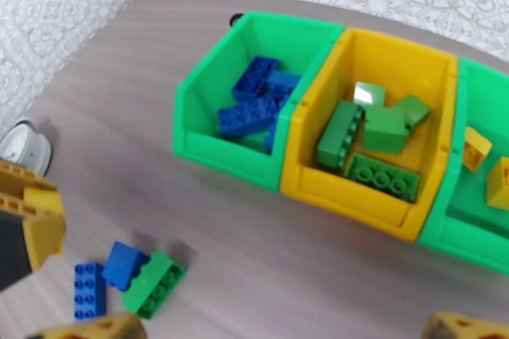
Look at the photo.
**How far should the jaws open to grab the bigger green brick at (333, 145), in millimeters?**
27 millimeters.

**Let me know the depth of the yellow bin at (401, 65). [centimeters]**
29.9 centimeters.

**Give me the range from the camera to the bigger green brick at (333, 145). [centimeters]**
27.7 centimeters.

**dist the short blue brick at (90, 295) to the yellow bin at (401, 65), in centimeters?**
39.1 centimeters.

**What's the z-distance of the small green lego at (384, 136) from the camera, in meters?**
0.284 meters.

